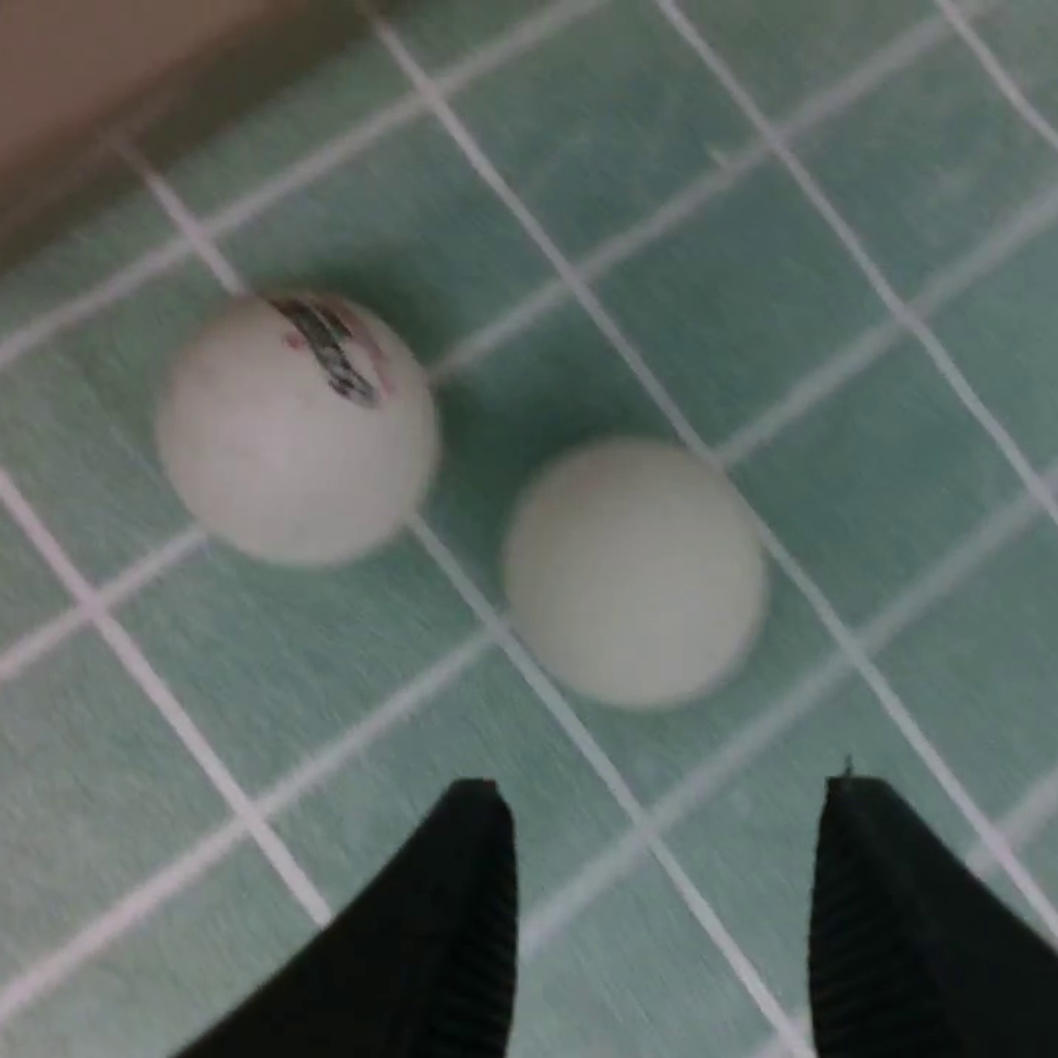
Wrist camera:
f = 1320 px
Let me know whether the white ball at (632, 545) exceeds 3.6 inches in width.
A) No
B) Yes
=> A) No
